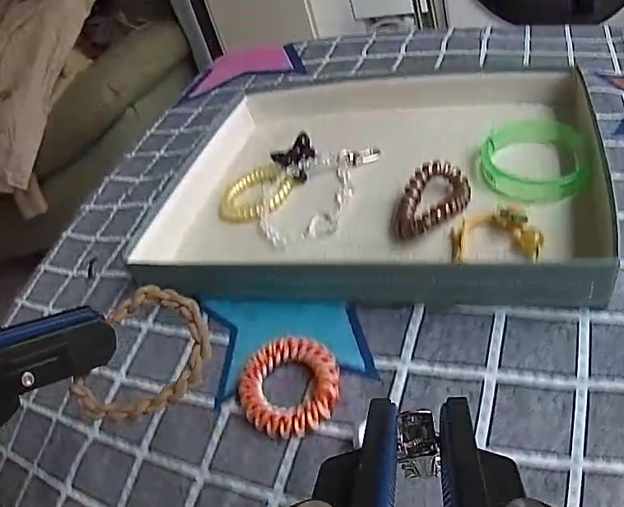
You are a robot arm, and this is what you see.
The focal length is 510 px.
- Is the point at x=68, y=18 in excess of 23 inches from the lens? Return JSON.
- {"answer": true}
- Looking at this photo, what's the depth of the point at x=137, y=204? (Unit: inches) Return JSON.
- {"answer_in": 17.1}
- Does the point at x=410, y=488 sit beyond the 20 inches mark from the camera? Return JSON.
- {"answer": false}
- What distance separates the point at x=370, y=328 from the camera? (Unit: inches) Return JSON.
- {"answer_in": 10.3}
